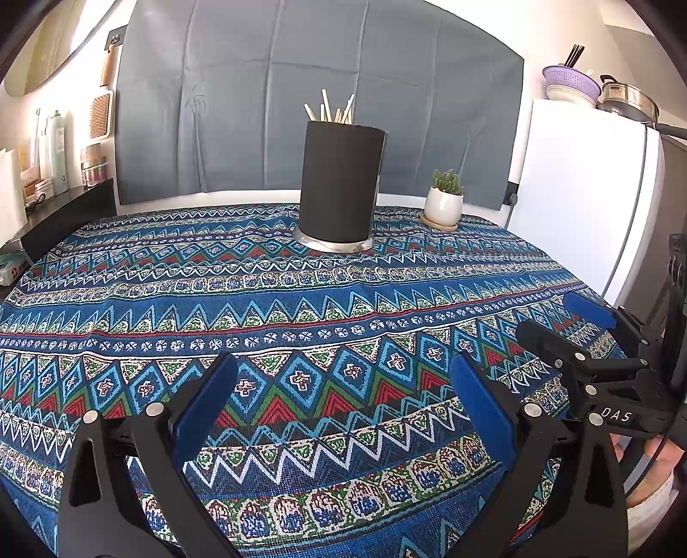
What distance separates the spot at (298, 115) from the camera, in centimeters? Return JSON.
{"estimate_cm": 50.5}
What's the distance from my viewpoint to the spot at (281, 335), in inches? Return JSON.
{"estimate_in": 7.8}
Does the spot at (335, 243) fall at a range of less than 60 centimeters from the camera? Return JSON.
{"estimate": true}
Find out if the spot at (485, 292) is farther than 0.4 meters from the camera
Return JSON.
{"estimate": false}
